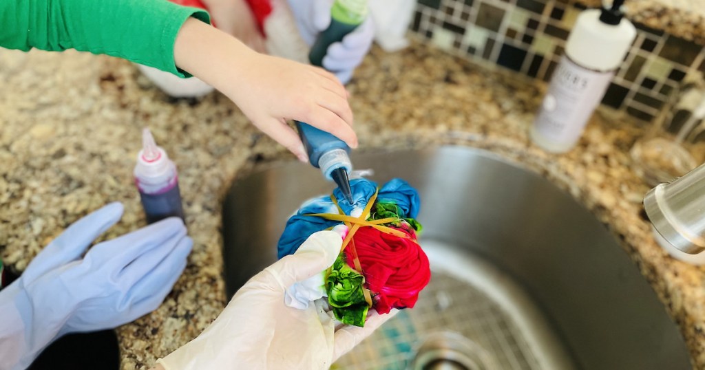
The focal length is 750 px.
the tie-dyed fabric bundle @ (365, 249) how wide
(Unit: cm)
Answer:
11.1 centimetres
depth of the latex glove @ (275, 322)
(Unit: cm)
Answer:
53.3 centimetres
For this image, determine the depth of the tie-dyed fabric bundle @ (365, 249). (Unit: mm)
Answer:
549 millimetres
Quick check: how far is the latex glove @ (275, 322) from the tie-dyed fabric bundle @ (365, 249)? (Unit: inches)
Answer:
3.3 inches
